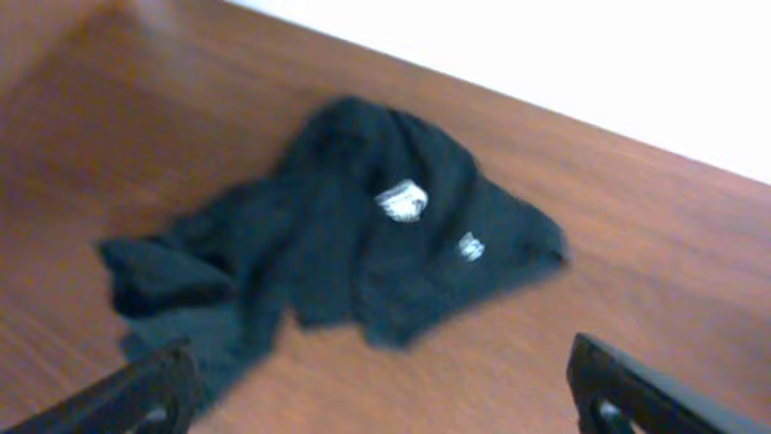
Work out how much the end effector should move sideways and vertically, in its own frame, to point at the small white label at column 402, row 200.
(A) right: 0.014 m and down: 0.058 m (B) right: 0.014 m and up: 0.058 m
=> (A) right: 0.014 m and down: 0.058 m
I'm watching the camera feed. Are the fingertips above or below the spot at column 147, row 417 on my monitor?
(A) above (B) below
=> (A) above
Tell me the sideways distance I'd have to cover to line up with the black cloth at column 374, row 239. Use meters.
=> left: 0.010 m
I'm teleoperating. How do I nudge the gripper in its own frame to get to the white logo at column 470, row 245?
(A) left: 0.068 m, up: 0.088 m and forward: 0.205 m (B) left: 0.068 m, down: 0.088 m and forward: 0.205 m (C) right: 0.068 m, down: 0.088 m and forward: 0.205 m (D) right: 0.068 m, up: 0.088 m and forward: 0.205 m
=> (C) right: 0.068 m, down: 0.088 m and forward: 0.205 m
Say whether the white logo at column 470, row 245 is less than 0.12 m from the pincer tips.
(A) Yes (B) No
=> (B) No
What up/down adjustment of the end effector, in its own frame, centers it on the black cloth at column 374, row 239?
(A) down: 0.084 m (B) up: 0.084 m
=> (A) down: 0.084 m
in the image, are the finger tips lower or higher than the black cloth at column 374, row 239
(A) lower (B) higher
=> (A) lower
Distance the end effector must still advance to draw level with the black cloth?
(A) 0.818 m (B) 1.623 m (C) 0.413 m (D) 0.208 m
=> (D) 0.208 m
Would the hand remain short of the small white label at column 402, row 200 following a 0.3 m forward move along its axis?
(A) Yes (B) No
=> (B) No
